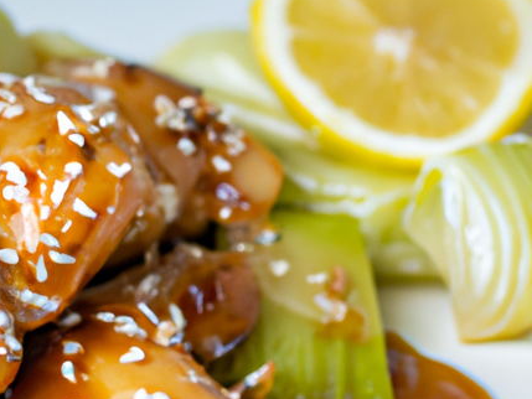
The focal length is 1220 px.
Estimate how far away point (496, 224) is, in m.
0.242
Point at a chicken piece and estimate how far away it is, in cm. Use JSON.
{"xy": [185, 150], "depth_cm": 23.9}
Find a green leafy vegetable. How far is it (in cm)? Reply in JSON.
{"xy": [316, 317], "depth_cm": 24.1}
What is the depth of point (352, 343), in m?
0.240
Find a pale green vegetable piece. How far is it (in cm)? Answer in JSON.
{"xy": [301, 150], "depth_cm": 27.4}
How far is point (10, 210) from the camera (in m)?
0.202
